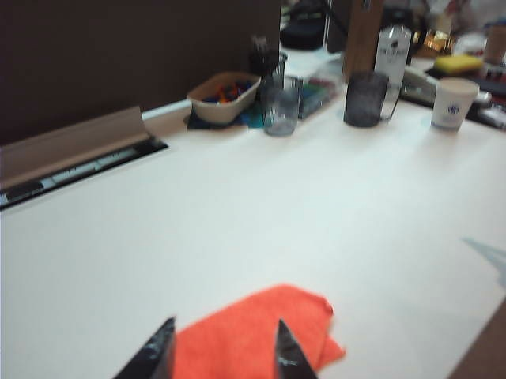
Q1. Give me the range from the camera to the folded bright orange microfibre cloth seen at 251,335.
(a) 13.8 inches (b) 2.9 inches (c) 1.4 inches (d) 6.4 inches
A1. a

Q2. Compute the up-down displacement of the folded bright orange microfibre cloth seen at 251,335 from the gripper's pointing axis in the tool frame.
(a) up: 8.5 inches (b) down: 8.5 inches
A2. b

